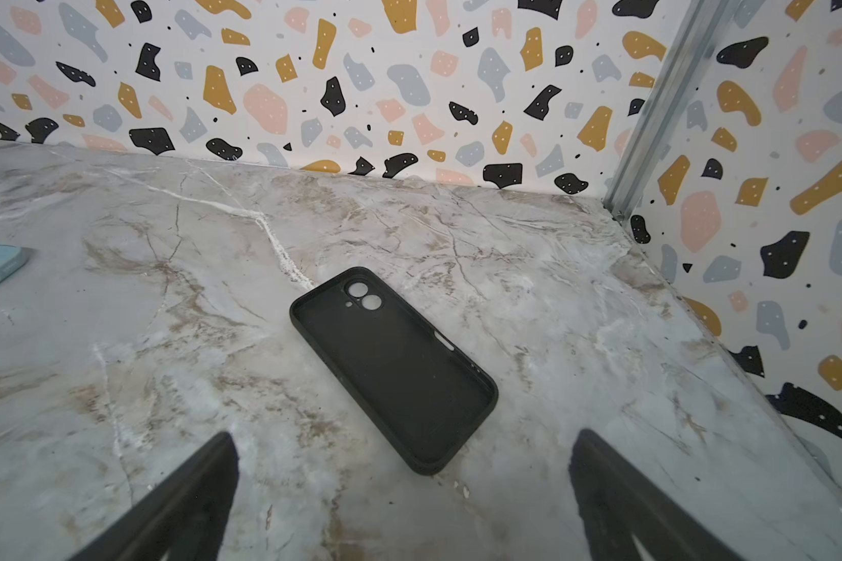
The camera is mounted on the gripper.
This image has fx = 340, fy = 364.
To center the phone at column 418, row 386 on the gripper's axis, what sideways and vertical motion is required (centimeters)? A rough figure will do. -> 1 cm right, 8 cm down
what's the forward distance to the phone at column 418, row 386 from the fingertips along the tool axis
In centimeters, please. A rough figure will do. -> 10 cm
